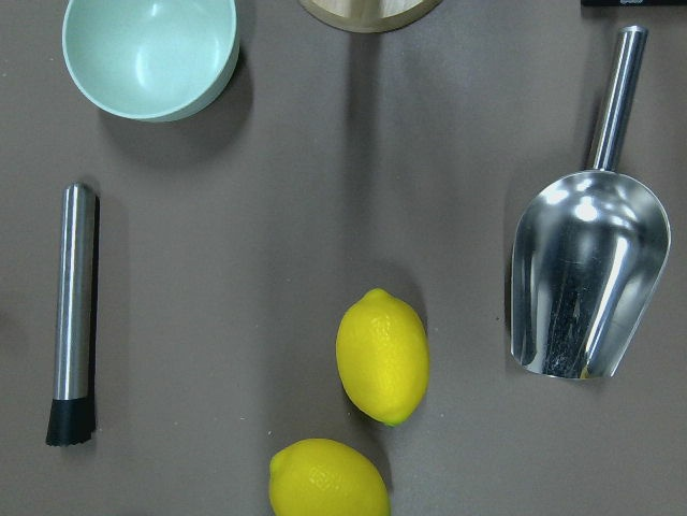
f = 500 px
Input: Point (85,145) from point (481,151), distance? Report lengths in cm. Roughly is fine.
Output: 33
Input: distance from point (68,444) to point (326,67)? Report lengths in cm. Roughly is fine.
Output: 36
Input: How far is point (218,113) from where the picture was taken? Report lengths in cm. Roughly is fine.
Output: 41
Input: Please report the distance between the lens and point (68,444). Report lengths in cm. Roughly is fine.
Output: 38
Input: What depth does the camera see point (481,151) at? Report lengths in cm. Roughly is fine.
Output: 38
